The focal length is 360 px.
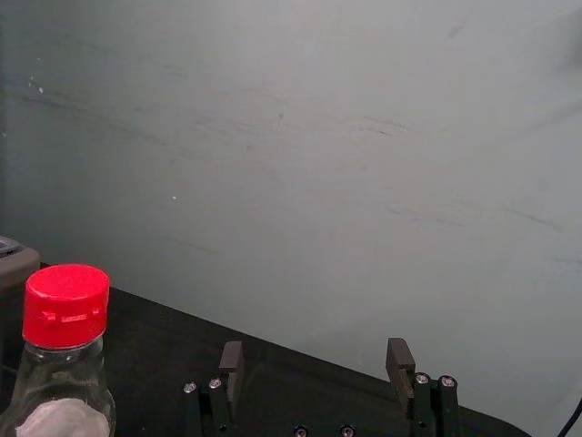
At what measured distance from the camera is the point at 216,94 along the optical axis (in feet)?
2.164

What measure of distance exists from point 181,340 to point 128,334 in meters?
0.055

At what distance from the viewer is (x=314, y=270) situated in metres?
0.708

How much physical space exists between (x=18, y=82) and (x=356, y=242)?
757mm

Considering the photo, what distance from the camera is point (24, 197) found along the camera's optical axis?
791 millimetres

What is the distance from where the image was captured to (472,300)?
0.664 m

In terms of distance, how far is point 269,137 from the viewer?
2.170 ft

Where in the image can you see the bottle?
(63, 365)

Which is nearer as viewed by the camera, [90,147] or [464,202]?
[464,202]

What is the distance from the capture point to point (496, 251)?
2.081 ft

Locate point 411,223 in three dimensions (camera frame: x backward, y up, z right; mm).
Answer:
(-651, -8, 220)

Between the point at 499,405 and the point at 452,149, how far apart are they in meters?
0.518

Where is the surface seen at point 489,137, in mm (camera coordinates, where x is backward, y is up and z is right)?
(-593, 137, 332)

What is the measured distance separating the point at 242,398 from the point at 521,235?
55.1cm

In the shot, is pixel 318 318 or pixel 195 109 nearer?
pixel 195 109

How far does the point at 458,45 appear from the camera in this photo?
1.872ft

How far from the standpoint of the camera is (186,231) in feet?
2.422
